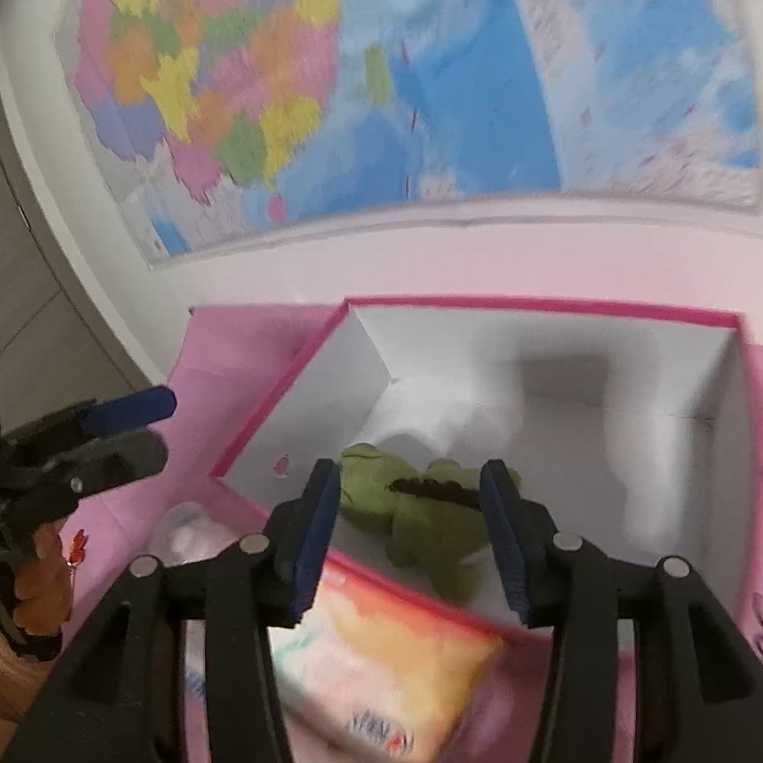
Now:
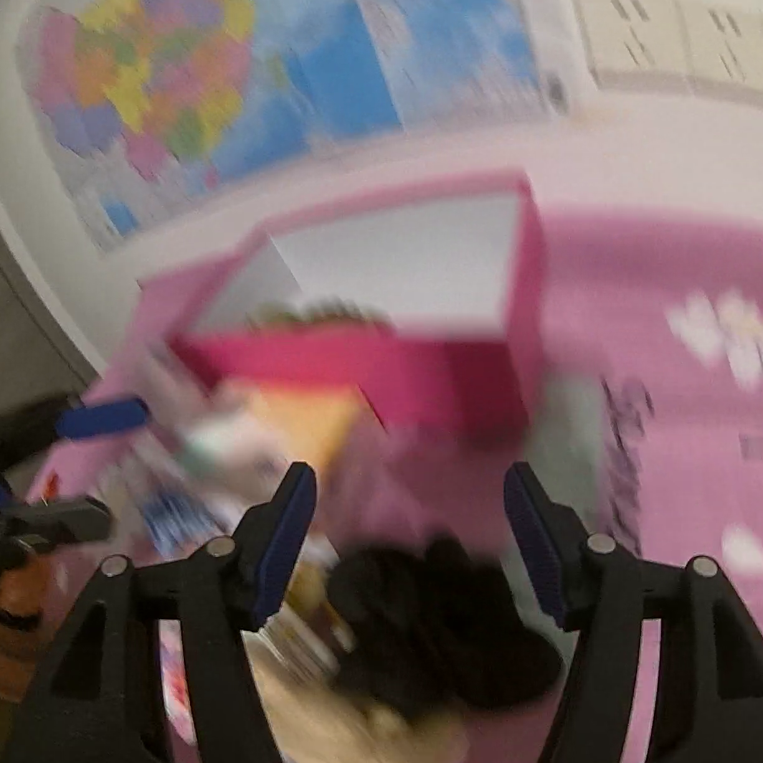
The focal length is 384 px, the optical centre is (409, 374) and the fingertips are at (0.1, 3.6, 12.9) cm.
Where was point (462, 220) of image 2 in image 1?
[640, 348]
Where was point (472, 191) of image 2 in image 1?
[667, 318]
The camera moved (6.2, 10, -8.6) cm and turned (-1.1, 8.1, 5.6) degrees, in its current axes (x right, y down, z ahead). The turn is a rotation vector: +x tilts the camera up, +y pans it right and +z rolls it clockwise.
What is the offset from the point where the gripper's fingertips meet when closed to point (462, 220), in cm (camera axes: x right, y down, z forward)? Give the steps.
In image 1: (640, 348)
Lens distortion: too large to triangulate
Depth ≈ 30.7 cm
Right of the camera ≈ 4.5 cm
Down from the camera ≈ -13.1 cm
From the fingertips = (right, down, depth) - fingertips = (4.5, -13.1, 30.7) - (0.1, 3.6, 12.9) = (4.4, -16.7, 17.8) cm
If I closed now, would that point be between the fingertips? no
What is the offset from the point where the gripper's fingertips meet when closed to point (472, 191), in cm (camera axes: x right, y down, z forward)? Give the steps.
In image 1: (667, 318)
Lens distortion: too large to triangulate
Depth ≈ 28.1 cm
Right of the camera ≈ 5.0 cm
Down from the camera ≈ -14.7 cm
From the fingertips = (right, down, depth) - fingertips = (5.0, -14.7, 28.1) - (0.1, 3.6, 12.9) = (4.9, -18.3, 15.2) cm
If I closed now, would that point be between the fingertips? no
